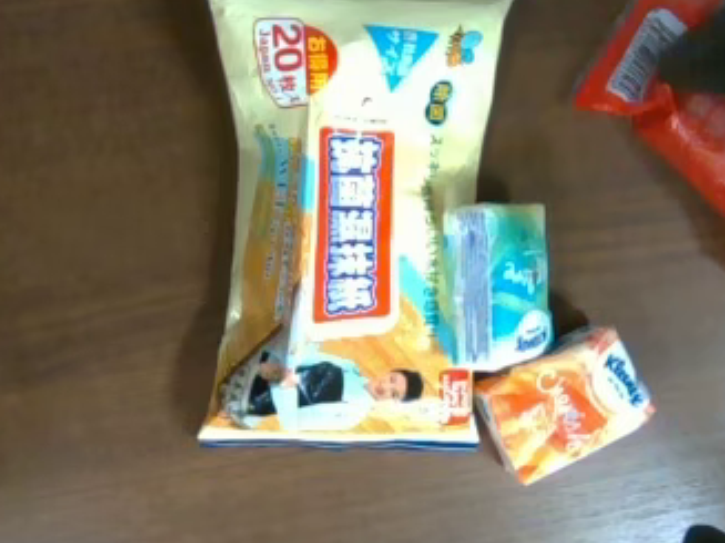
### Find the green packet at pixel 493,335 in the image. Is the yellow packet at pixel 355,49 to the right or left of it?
left

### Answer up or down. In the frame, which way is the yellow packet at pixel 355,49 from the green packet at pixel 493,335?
up

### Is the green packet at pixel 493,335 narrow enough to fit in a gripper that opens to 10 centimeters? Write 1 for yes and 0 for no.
1

